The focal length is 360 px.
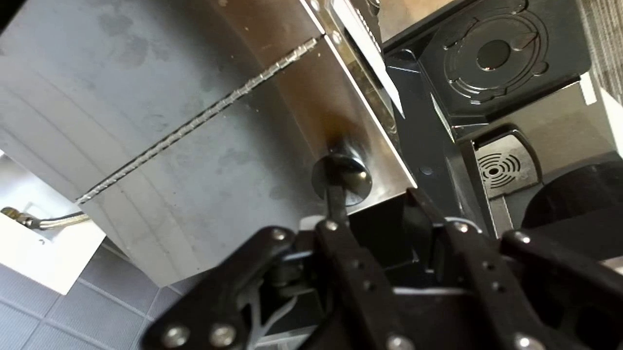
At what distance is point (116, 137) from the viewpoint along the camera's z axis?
0.255m

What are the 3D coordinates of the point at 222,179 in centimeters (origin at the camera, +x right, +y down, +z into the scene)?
(-6.6, 0.3, 26.0)

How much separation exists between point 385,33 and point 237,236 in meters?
0.465

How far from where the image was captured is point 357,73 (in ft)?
0.768

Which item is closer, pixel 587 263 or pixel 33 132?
pixel 587 263

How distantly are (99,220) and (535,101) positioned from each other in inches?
27.42

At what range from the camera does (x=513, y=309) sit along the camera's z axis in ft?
0.261

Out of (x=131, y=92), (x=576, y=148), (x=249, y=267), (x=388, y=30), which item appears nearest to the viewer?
(x=249, y=267)

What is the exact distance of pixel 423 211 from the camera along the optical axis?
0.474 ft

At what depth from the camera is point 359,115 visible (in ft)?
0.691

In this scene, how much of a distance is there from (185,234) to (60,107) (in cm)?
12.9

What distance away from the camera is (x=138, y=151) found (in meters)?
0.261

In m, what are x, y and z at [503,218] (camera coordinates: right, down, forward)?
(0.402, 0.092, 0.753)

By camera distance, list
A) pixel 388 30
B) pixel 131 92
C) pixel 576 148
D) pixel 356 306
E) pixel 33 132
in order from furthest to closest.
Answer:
1. pixel 576 148
2. pixel 388 30
3. pixel 33 132
4. pixel 131 92
5. pixel 356 306

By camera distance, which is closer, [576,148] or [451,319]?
[451,319]

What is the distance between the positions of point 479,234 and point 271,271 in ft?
0.245

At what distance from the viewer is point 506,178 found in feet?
2.466

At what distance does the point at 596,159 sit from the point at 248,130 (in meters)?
0.792

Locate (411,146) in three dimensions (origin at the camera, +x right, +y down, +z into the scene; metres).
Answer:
(0.110, -0.032, 0.399)

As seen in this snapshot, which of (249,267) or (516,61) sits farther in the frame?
(516,61)

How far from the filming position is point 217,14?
190mm

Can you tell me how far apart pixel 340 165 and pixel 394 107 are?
98 mm

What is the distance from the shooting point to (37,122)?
257mm
